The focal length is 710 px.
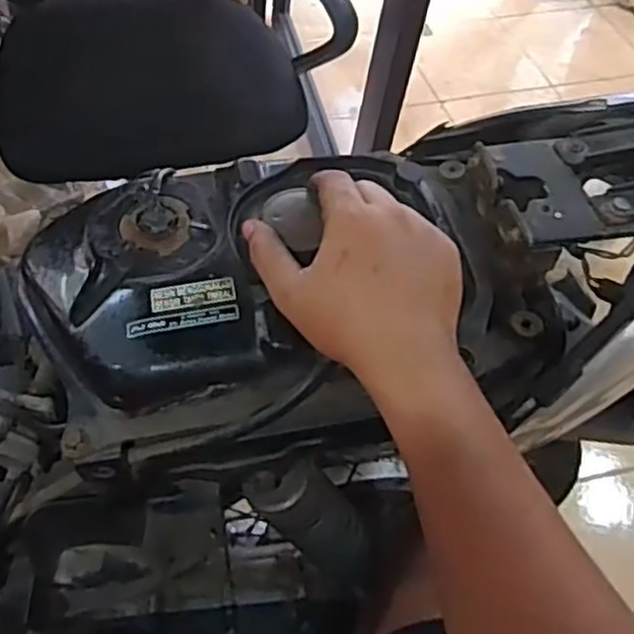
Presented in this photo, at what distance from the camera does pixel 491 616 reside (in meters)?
0.406

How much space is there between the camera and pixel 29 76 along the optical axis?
3.278 ft

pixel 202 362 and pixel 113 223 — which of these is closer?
pixel 202 362

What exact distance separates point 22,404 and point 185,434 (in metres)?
0.114

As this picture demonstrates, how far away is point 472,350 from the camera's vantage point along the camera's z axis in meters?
0.480

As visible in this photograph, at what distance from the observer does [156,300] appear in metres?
0.456

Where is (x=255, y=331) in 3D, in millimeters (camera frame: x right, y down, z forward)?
(-40, 6, 448)

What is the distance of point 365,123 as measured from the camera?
119.2cm

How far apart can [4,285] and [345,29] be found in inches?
27.19

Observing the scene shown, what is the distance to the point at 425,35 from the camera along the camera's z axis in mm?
1850

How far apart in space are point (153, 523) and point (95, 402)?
13.8 cm

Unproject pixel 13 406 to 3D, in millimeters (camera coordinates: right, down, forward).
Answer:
(-203, 58, 467)

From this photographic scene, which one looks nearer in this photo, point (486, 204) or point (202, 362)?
point (202, 362)

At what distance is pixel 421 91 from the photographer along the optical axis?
5.713ft

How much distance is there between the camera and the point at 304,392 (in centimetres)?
45.8

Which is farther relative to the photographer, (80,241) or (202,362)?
(80,241)

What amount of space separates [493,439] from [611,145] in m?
0.237

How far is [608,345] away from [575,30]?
178.0cm

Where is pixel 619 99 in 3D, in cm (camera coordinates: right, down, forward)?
(21.3, -16.0, 52.6)

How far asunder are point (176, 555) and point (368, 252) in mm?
299

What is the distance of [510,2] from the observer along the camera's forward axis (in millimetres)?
1970
